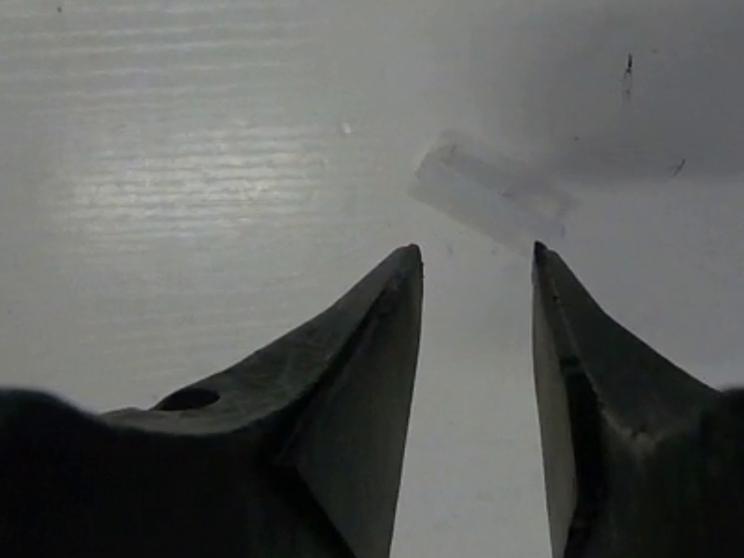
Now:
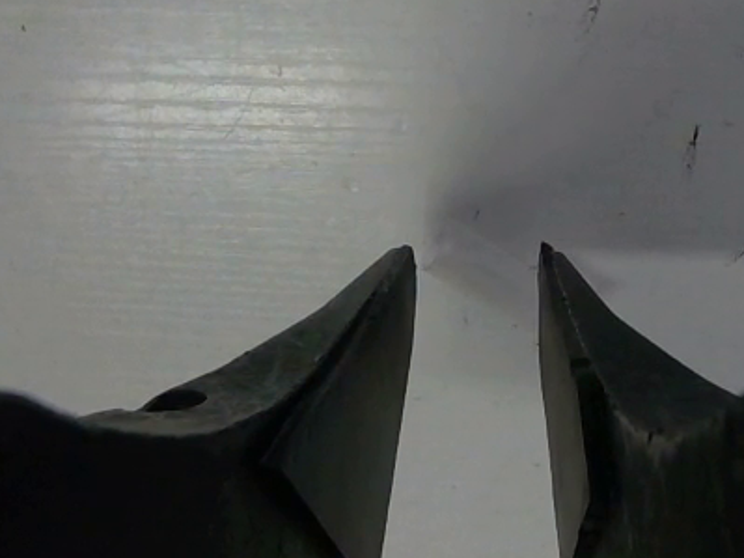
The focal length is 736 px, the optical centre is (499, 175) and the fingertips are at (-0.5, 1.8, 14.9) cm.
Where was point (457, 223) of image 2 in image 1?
[437, 156]
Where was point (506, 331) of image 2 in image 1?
[486, 258]
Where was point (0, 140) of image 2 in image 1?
[33, 115]
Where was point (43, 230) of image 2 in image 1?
[70, 197]
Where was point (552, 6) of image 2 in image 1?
out of view
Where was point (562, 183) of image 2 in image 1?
[523, 114]
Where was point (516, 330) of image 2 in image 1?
[495, 256]
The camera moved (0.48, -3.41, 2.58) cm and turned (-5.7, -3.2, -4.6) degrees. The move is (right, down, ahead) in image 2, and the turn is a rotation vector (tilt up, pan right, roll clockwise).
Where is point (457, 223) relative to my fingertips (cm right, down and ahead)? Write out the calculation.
In image 1: (437, 156)
Lens distortion: small
Without the rotation = (437, 156) rotated by (5.7, 3.2, 4.6) degrees = (483, 79)
Shift in y = 79 − 223 = -144 px
Pixels from centre = 79 − 175 = -96 px
Depth = (focal length × move down − pixels from centre × move ahead) / shift = (736 × (-3.41) − (-96) × 2.58) / (-144) = (-2509.76 − (-247.68)) / (-144) = -2262.08 / (-144) = 15.7 cm
Right of the camera = (x − centre x) × depth / focal length = (457 − 499) × 15.7 / 736 = -0.9 cm
Down from the camera = (y − centre y) × depth / focal length = (223 − 175) × 15.7 / 736 = 1.0 cm
From the fingertips = (right, down, depth) − fingertips = (-0.9, 1.0, 15.7) − (-0.5, 1.8, 14.9) = (-0.4, -0.8, 0.8) cm
Is that point where the fingertips would close? maybe
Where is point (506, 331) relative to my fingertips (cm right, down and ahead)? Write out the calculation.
In image 1: (486, 258)
Lens distortion: small
Without the rotation = (486, 258) rotated by (5.7, 3.2, 4.6) degrees = (523, 185)
Shift in y = 185 − 331 = -146 px
Pixels from centre = 185 − 175 = 10 px
Depth = (focal length × move down − pixels from centre × move ahead) / shift = (736 × (-3.41) − 10 × 2.58) / (-146) = (-2509.76 − 25.8) / (-146) = -2535.56 / (-146) = 17.4 cm
Right of the camera = (x − centre x) × depth / focal length = (506 − 499) × 17.4 / 736 = 0.2 cm
Down from the camera = (y − centre y) × depth / focal length = (331 − 175) × 17.4 / 736 = 3.7 cm
From the fingertips = (right, down, depth) − fingertips = (0.2, 3.7, 17.4) − (-0.5, 1.8, 14.9) = (0.7, 1.9, 2.5) cm
Is that point where the fingertips would close? no
